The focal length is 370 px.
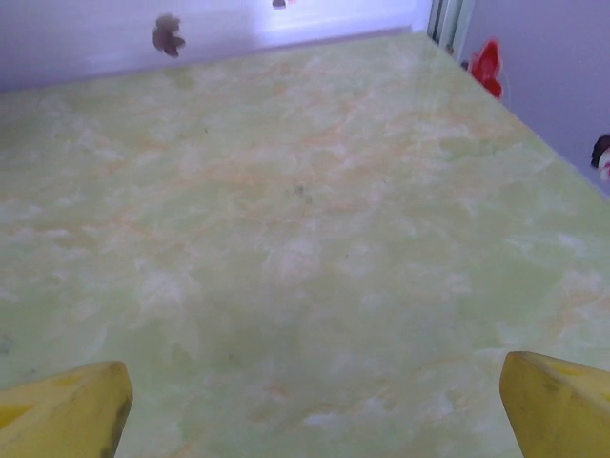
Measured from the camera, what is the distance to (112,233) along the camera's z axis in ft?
0.776

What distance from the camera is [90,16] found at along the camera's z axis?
35.8 cm

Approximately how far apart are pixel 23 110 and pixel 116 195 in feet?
0.579

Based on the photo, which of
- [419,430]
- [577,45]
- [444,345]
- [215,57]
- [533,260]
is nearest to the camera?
[419,430]

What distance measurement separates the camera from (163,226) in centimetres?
23.8

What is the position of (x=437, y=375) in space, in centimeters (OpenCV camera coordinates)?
(6.0, 6.7, 17.0)

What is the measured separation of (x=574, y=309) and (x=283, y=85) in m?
0.289

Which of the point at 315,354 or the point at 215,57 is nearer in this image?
the point at 315,354

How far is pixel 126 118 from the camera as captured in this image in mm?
325

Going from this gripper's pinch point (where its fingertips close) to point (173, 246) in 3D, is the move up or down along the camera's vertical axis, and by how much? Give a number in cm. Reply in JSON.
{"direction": "up", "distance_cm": 2.6}

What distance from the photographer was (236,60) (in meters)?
0.388

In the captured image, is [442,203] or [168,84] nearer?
[442,203]

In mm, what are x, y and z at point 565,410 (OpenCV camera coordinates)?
(50, 35, 71)

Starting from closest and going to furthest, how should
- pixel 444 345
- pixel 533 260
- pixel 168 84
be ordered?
pixel 444 345
pixel 533 260
pixel 168 84

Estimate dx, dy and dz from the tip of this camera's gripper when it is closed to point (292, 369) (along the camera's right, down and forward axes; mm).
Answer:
(-9, 29, 82)

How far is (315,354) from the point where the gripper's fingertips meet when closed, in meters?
0.089

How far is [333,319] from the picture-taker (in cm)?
19.1

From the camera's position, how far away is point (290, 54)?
39.2 cm

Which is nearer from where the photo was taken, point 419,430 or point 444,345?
point 419,430

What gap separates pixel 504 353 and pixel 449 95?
23.5cm

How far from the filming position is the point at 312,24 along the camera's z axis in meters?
0.414

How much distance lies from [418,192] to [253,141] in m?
0.134

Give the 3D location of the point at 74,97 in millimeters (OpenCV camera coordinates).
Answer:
(-224, -127, 354)

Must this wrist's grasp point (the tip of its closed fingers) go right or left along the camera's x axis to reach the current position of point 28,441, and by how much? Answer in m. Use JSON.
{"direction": "left", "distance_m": 0.049}

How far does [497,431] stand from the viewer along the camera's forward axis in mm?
154

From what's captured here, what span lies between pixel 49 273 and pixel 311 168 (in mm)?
179

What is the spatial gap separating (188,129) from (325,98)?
123 mm
